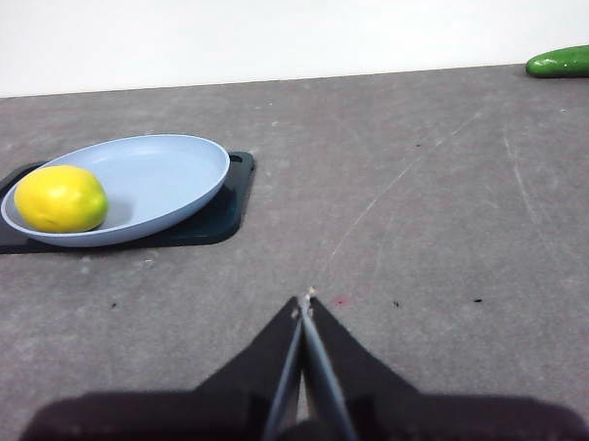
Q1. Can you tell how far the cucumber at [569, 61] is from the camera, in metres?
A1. 0.613 metres.

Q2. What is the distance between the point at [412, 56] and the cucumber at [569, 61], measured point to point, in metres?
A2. 0.222 metres.

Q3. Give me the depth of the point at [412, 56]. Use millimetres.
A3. 707 millimetres.

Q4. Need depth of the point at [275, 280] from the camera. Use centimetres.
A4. 32.5 centimetres.

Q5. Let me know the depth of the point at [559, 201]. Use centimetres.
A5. 37.5 centimetres.

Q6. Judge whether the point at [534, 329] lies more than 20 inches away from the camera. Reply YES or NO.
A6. NO.

